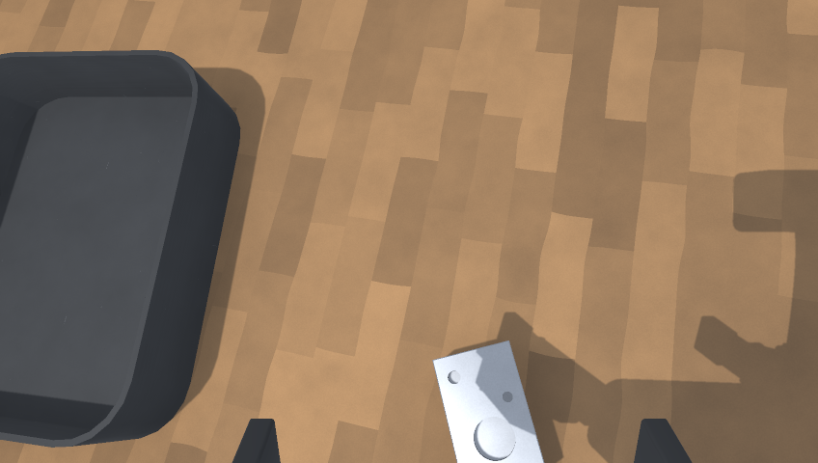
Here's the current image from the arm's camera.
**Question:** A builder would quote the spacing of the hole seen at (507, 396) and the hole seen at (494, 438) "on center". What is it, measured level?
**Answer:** around 23 millimetres

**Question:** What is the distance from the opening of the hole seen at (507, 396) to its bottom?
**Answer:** around 4 millimetres

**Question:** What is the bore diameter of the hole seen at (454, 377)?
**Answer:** around 7 millimetres

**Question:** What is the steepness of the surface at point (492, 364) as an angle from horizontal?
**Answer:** around 0°

